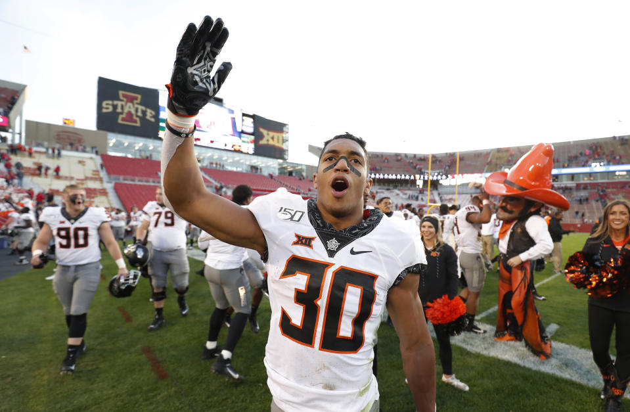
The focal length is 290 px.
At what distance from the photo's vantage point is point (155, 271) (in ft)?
16.1

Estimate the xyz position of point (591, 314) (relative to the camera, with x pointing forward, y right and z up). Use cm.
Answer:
(301, 286, -112)

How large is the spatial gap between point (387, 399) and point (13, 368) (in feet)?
14.6

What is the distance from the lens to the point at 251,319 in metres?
4.82

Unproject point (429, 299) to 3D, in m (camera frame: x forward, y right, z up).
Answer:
(3.45, 1.36, -1.11)

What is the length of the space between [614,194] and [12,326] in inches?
2019

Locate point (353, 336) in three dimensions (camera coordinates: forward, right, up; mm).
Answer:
(1349, 177, -606)

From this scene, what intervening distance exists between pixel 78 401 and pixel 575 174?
5566 centimetres

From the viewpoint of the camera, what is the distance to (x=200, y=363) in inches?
147

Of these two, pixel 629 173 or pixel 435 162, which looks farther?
pixel 435 162

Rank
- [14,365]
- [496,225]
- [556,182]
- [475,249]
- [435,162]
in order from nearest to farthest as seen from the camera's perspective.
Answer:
[14,365], [475,249], [496,225], [556,182], [435,162]

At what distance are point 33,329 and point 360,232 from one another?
5977 mm

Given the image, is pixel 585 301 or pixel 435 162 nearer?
pixel 585 301

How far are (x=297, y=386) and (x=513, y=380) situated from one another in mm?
3376

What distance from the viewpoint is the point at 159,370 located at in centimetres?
354

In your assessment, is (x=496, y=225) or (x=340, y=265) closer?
(x=340, y=265)

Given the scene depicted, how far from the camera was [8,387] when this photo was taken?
10.5 ft

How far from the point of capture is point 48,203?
10.7 m

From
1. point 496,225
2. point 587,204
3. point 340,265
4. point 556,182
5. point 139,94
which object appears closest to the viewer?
point 340,265

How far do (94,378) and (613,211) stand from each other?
601 cm

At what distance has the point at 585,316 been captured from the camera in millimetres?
5453

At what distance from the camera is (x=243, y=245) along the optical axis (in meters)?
1.44

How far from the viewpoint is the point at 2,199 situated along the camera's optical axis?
513 inches
